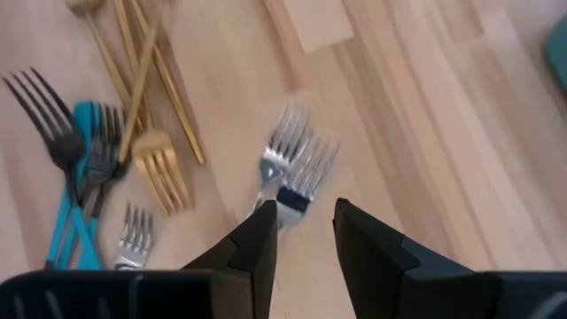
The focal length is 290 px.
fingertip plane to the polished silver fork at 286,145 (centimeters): 10
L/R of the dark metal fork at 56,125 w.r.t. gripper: left
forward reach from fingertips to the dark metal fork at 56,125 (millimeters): 103
